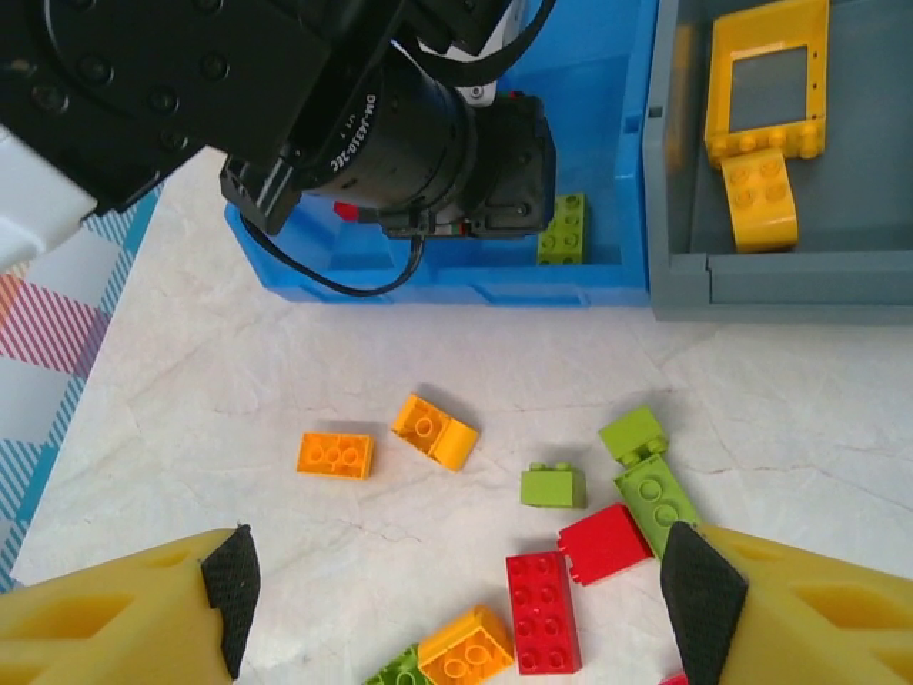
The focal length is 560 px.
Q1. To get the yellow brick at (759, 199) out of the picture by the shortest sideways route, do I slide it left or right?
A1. Right

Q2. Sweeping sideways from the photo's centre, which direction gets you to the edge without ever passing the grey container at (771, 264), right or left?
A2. Left

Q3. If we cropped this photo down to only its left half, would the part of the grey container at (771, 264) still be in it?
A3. No

